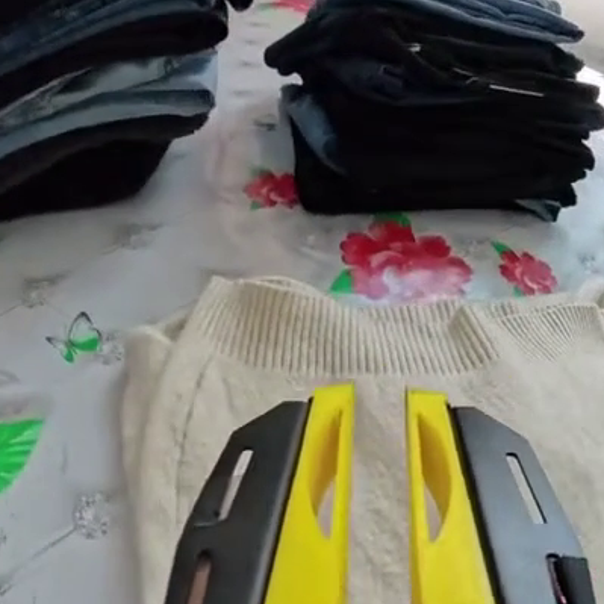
Tell me the distance from the viewpoint to the surface at (420, 55). Reply in plain English.
Maybe 44.9 centimeters.
How far off is the surface at (527, 162) from whoever took this picture? Reply in plain English.
Close to 50.0 centimeters.
Tell me how far into the scene the surface at (550, 47) sits, measured from the camera. Reply in plain English.
The depth is 50.2 centimeters.
